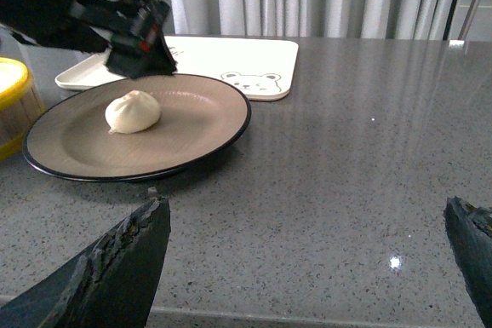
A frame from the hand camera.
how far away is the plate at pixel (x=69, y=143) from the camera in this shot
Approx. 33.6 cm
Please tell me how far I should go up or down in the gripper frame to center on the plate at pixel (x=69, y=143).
Down by 11.0 cm
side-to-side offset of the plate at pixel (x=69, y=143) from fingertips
Left by 21.2 cm
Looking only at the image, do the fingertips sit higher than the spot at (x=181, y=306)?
Yes
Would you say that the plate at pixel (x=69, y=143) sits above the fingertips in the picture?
Yes
